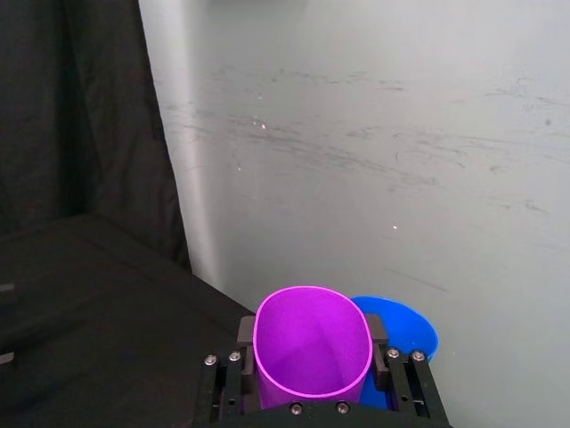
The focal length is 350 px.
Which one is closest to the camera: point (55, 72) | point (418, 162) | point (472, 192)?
point (472, 192)

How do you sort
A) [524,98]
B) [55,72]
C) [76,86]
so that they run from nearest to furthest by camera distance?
[524,98] → [55,72] → [76,86]

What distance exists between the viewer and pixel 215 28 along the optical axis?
0.76 metres

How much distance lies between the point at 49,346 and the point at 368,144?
55.7 cm

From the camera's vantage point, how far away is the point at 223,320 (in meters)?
0.47

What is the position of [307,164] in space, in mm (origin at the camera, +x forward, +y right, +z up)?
(721, 48, 102)

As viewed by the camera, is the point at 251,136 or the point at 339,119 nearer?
the point at 339,119

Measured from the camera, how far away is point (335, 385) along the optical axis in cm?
17.2

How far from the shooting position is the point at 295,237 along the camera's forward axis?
2.682 ft

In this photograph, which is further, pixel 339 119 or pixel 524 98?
pixel 339 119

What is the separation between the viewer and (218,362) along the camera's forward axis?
140mm

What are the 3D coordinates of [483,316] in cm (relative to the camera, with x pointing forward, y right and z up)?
(58.3, 33.3, -17.2)

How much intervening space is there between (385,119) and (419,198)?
144 mm

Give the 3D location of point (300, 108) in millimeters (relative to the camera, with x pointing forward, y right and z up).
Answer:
(687, 32, 208)

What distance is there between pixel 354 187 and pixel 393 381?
55.4cm

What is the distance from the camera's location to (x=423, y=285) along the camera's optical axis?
637mm

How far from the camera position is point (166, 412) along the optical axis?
0.35 m

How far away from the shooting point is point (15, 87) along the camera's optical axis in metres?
0.65

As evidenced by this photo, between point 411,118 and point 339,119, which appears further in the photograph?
point 339,119

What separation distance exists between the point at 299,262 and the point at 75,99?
60.8 cm

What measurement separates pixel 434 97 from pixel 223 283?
0.82m

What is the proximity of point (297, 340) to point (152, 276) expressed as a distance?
456 mm

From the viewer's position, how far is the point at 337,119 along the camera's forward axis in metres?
0.64
